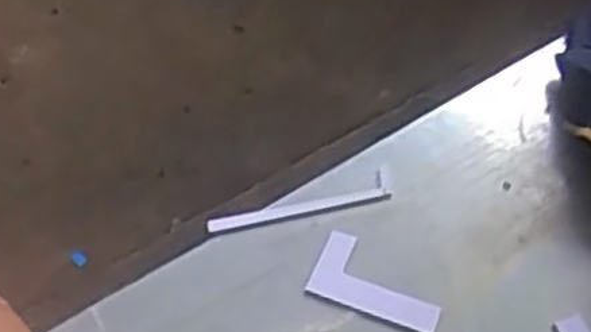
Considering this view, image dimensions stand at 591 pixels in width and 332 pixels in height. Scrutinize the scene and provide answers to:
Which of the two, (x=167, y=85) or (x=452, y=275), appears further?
(x=167, y=85)

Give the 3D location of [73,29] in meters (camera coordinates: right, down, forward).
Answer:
(-0.437, -0.270, 1.900)

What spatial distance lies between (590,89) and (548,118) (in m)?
0.045

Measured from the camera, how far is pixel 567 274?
0.614m

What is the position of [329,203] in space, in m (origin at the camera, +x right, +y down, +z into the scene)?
(0.023, 0.025, 0.650)

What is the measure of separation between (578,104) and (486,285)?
5.53 inches

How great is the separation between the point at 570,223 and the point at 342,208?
5.88 inches

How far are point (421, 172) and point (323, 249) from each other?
93 mm

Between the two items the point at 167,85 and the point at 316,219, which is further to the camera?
the point at 167,85

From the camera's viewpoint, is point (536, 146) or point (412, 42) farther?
point (412, 42)

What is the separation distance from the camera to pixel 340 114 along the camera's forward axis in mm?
1615

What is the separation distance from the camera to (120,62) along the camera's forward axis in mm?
1849

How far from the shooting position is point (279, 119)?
1636mm

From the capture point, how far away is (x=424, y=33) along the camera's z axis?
5.755 ft

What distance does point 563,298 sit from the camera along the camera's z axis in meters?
0.600

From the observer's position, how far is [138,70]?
182.0 centimetres

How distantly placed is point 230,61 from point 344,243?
118.0 cm

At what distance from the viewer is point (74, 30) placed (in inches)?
74.83

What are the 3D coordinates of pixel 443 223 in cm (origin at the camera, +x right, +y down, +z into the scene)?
(9.8, 3.8, 64.3)

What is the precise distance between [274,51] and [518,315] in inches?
47.64

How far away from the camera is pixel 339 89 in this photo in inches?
64.89
